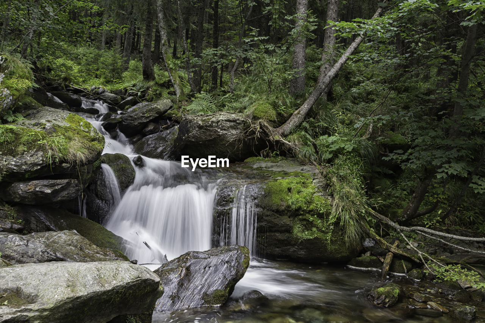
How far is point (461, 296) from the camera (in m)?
4.527
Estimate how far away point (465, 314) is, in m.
3.904
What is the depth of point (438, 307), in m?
4.207
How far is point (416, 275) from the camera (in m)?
5.285
